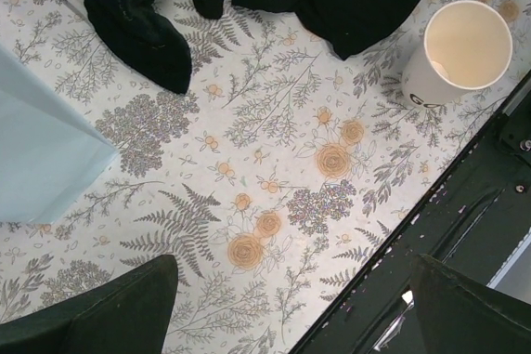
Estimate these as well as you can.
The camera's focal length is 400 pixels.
How far ahead of your fingertips is the pale blue bag @ 8,154, counting only the way the gripper faces?
A: 3 inches
B: 1 inch
C: 2 inches
D: 6 inches
D: 6 inches
Tell me the sideways offset of the pale blue bag @ 8,154 relative to the end effector.
A: right 9 inches
B: left 9 inches
B: left 9 inches
